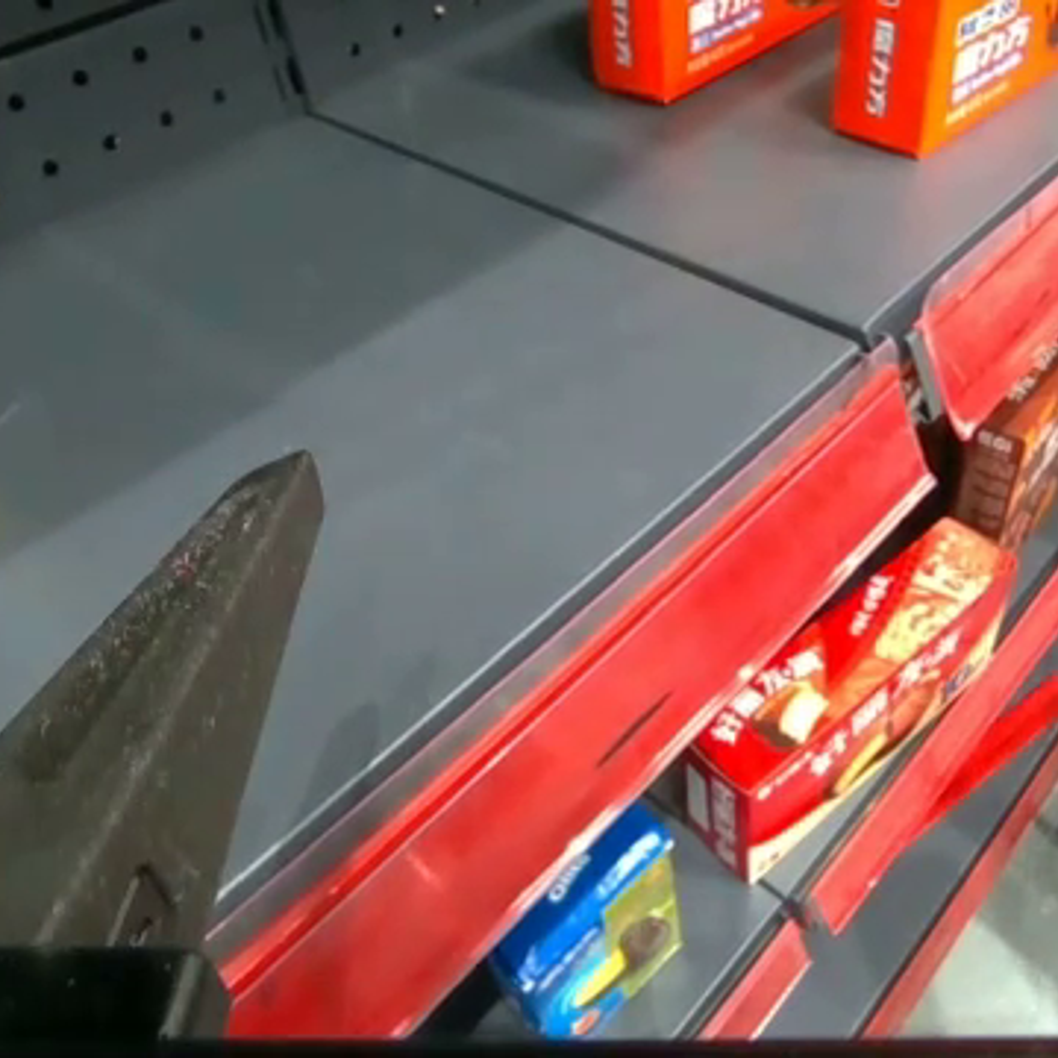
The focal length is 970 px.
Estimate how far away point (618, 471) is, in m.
0.23
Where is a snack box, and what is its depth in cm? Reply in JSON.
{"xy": [595, 938], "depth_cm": 45.2}
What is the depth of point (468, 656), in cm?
19.6
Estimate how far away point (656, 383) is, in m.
0.25
